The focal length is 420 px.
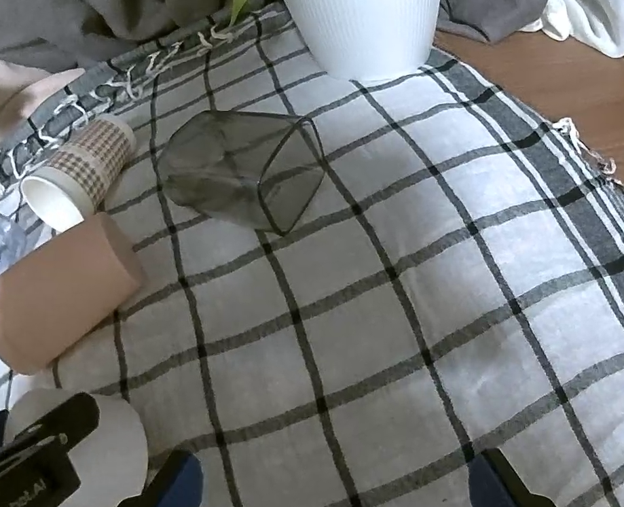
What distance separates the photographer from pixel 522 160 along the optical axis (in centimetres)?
25.9

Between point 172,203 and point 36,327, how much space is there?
0.138 meters

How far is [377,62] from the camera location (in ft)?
1.069

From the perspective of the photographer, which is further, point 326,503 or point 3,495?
point 326,503

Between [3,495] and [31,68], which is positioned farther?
[31,68]

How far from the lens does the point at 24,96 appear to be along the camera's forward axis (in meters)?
0.426

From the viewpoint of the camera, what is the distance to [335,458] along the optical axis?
0.185 meters

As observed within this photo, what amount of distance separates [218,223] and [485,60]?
283 mm

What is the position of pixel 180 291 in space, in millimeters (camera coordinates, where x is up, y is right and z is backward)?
(-22, -85, -261)

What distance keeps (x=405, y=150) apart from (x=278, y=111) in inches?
4.71

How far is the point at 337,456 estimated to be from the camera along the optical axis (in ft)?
0.608

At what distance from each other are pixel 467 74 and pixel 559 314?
0.219 m

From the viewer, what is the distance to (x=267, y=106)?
0.349m

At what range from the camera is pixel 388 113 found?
31.0 cm

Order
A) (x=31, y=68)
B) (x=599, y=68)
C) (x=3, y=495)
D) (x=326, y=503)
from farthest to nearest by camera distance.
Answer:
(x=31, y=68)
(x=599, y=68)
(x=326, y=503)
(x=3, y=495)

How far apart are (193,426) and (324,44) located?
307 millimetres

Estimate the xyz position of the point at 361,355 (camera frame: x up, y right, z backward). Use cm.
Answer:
(-5.3, 2.6, -21.1)

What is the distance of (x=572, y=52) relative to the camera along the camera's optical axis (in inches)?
13.35

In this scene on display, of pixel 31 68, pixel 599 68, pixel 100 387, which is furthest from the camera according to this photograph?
pixel 31 68

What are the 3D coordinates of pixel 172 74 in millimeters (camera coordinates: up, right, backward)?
(208, -155, -424)

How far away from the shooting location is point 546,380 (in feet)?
0.593

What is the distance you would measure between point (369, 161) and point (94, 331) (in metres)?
0.224
